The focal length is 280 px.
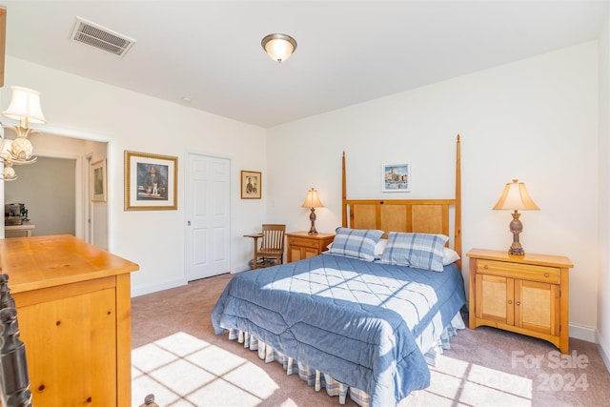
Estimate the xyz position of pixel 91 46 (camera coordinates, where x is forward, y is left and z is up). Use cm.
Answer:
(266, 200, 147)

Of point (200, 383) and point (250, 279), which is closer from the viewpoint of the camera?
point (200, 383)

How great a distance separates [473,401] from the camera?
5.91 feet

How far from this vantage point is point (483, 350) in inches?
95.0

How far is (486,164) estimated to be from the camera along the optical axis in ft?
10.4

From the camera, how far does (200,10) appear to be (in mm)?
2178

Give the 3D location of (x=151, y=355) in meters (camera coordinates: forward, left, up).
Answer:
(2.37, 1.28, -1.26)

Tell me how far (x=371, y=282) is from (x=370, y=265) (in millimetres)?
634

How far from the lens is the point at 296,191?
506 cm

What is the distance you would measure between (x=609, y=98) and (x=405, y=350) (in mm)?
2522

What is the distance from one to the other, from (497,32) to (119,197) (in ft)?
14.7

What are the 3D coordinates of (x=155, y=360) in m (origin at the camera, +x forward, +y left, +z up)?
(2.29, 1.20, -1.27)

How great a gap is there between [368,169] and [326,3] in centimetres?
237

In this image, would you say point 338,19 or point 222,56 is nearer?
point 338,19

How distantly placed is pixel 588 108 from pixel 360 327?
2.94m

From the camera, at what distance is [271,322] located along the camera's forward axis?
2188 mm

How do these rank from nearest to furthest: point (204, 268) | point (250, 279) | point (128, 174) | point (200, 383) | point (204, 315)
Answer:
point (200, 383), point (250, 279), point (204, 315), point (128, 174), point (204, 268)

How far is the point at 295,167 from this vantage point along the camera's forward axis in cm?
506

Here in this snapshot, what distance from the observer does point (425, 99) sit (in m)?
3.57

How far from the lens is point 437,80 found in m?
3.41

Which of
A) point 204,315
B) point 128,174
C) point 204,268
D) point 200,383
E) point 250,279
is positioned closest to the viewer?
point 200,383

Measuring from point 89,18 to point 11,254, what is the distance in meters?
1.93
